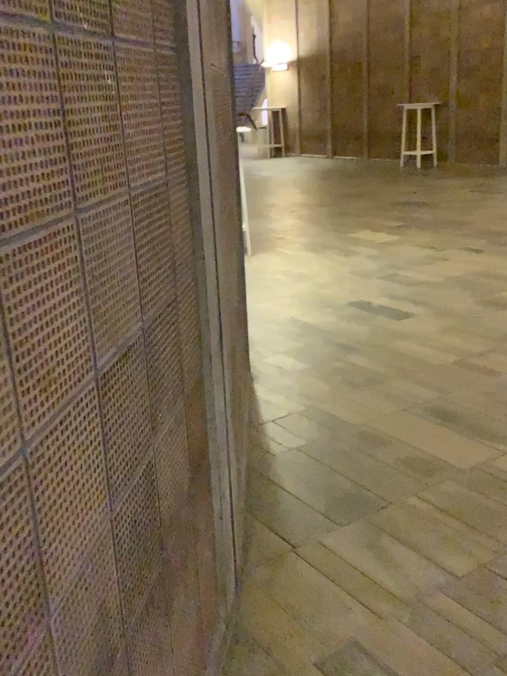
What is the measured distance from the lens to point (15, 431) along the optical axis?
937 millimetres

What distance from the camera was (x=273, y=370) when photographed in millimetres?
4140

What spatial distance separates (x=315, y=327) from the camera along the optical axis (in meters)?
4.79

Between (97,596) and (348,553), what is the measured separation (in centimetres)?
148

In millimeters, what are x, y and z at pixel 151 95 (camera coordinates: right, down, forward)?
(-196, -467, 1463)

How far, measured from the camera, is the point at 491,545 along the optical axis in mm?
2522

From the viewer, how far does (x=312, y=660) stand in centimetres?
207

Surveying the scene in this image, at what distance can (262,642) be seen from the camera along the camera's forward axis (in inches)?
84.7

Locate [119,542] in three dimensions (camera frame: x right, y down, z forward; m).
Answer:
(-0.23, 0.35, 1.31)

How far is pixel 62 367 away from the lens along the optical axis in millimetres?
1077

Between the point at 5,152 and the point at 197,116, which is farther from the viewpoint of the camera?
the point at 197,116

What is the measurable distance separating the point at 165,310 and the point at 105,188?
40cm

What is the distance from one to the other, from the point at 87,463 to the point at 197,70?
100 cm

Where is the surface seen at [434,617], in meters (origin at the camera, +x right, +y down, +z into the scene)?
(0.53, 0.81, 2.20)

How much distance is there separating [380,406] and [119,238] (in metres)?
2.55

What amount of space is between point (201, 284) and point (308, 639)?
1.06m

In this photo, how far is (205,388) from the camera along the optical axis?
1948 mm

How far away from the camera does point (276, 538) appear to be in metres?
2.63

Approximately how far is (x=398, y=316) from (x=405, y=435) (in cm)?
170
